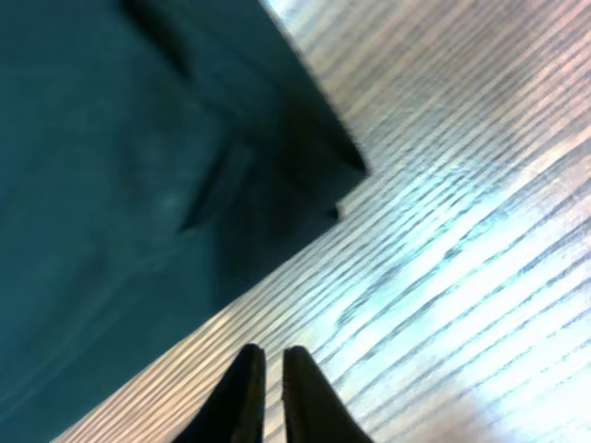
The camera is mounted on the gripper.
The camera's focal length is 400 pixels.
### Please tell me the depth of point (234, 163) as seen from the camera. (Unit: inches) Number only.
5.0

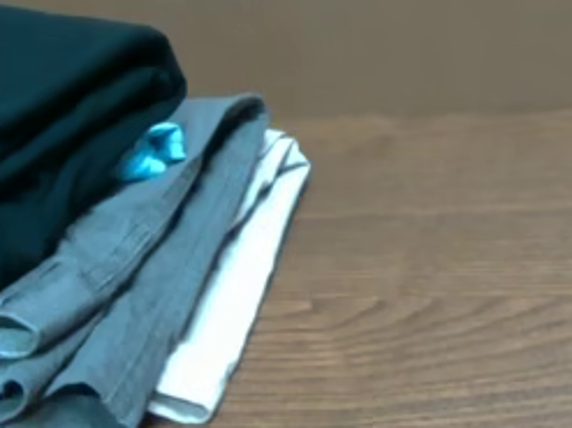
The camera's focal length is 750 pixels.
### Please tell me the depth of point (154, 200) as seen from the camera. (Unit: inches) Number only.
15.6

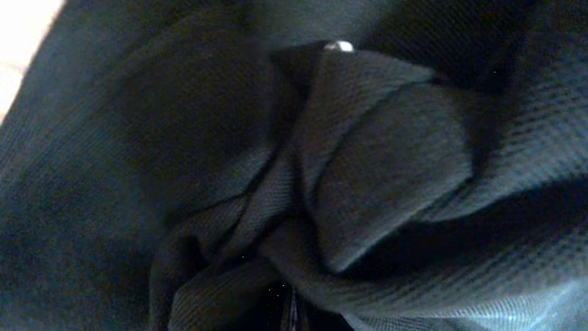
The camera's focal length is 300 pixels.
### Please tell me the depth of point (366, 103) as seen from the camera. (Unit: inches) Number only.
3.0

